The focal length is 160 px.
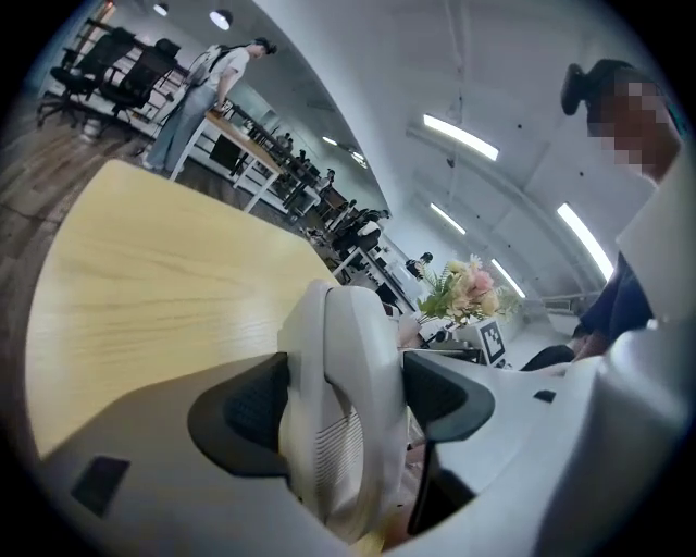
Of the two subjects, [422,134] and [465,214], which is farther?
[465,214]

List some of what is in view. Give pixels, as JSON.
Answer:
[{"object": "telephone", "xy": [336, 326]}]

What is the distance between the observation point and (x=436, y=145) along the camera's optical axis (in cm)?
285.2

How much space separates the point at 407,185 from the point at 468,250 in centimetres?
299.0

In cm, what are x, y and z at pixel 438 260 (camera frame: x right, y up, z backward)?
(309.3, 49.9, -512.0)

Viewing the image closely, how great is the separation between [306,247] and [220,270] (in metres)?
0.383

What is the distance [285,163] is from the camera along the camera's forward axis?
13.449ft

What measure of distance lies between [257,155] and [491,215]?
4831 mm

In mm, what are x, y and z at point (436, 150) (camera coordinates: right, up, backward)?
(2096, 2927, -3026)

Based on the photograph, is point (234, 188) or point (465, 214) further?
point (465, 214)

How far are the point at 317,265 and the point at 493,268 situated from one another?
221.77 inches

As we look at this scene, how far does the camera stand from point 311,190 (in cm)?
400.4

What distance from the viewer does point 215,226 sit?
10.73 inches

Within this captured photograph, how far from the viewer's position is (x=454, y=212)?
14.515 ft

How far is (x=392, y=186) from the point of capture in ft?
15.188

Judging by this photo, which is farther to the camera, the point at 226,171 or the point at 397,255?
the point at 397,255

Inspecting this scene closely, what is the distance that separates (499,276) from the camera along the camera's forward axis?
12.715ft

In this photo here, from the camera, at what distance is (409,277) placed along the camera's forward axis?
217.3cm
